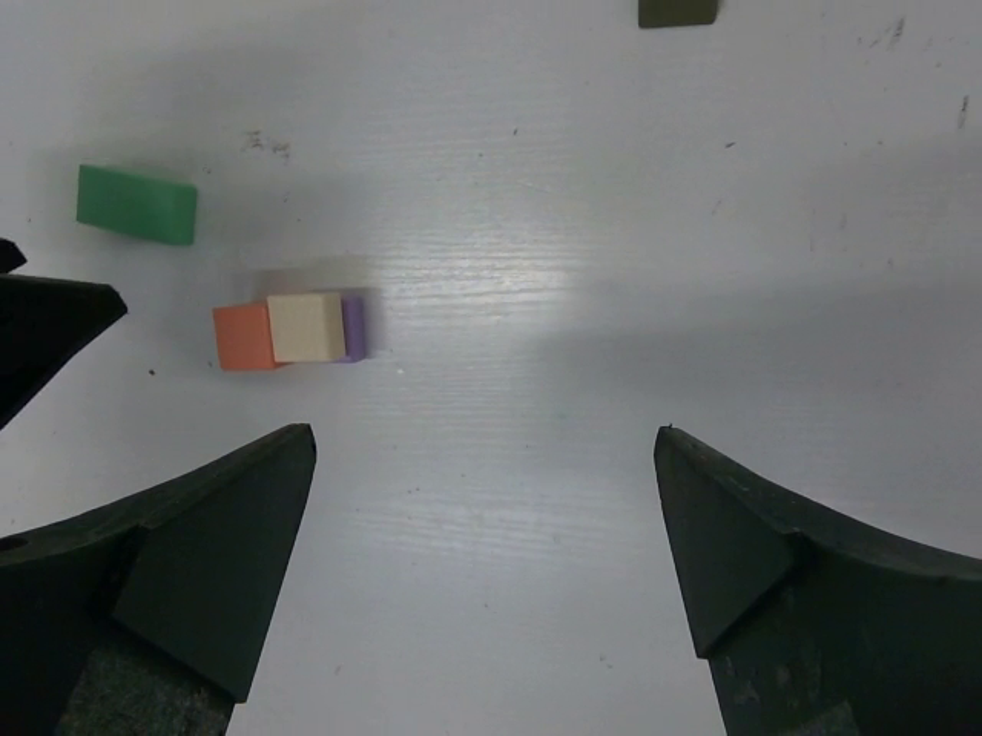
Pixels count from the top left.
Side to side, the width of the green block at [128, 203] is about 3.1 centimeters.
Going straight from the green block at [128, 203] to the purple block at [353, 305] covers 12.6 centimeters.
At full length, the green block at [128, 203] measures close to 6.0 centimeters.
